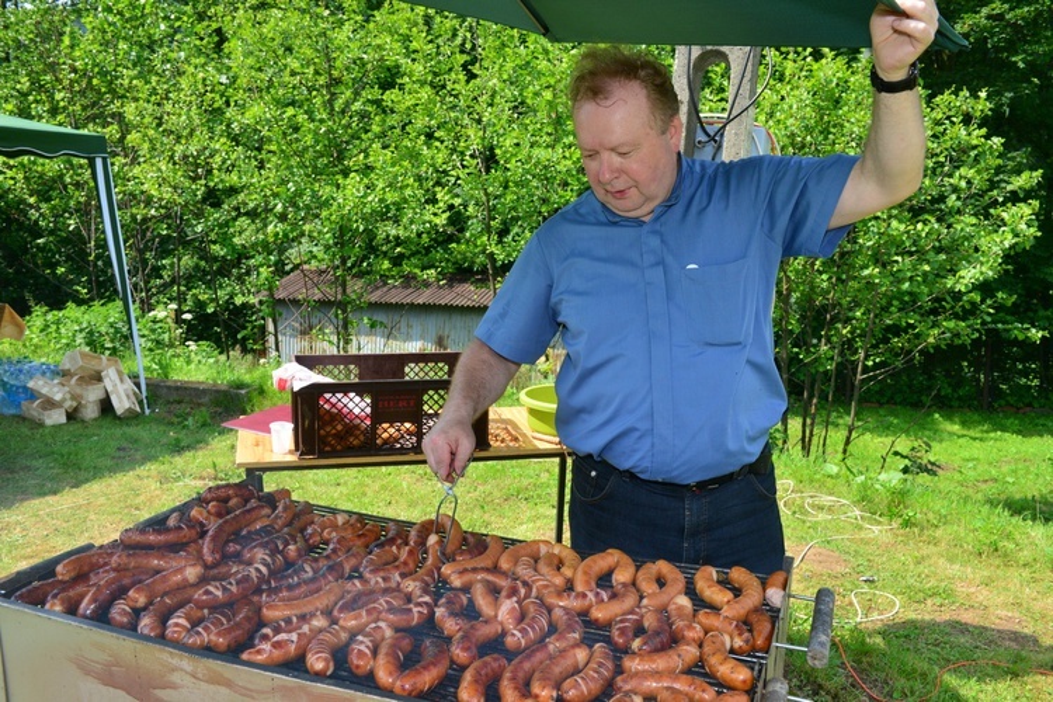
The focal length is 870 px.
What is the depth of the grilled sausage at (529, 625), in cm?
229.5
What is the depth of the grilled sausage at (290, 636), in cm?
215.0
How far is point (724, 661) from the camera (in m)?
2.11
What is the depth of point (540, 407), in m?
4.89
